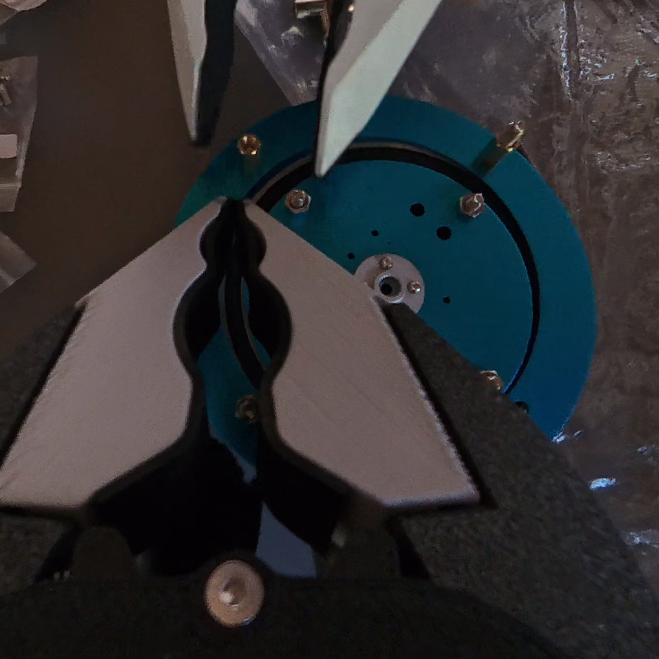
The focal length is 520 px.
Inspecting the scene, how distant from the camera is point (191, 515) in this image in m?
0.15

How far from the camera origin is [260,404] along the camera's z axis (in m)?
0.08

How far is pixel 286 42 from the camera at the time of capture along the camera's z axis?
191 mm

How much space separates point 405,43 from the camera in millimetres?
118

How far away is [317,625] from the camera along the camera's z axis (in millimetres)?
54

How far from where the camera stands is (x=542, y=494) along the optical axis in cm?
7.4

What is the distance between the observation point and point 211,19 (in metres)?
0.12

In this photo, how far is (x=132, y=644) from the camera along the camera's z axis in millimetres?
50

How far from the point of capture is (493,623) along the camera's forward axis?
0.189 feet
